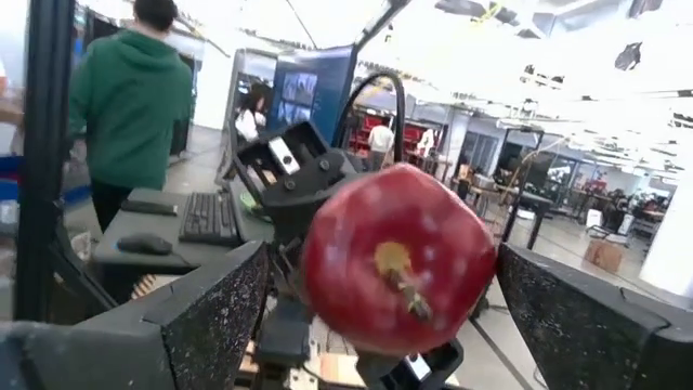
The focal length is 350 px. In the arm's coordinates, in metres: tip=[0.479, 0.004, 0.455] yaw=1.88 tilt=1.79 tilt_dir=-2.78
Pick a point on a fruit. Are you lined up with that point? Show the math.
Fruit: at (395, 260)
Where the gripper would land if it went straight down: (383, 257)
Offset right in the image ≈ 0.002 m
Offset up in the image ≈ -0.008 m
Image right, in the arm's axes = (cos(yaw), sin(yaw)) = (cos(1.88), sin(1.88)) = (-0.304, 0.953)
Image up, in the arm's axes = (-sin(yaw), cos(yaw)) = (-0.953, -0.304)
Move = offset right × image right + offset up × image up = 0.002 × (-0.304, 0.953) + (-0.008) × (-0.953, -0.304) = (0.007, 0.004) m
New position = tip + move = (0.479, 0.004) + (0.007, 0.004) = (0.486, 0.008) m
Distance to move = √(0.007² + 0.004²) = 0.008 m
Lined up (within 0.02 m)? 0.008 < 0.02, so yes
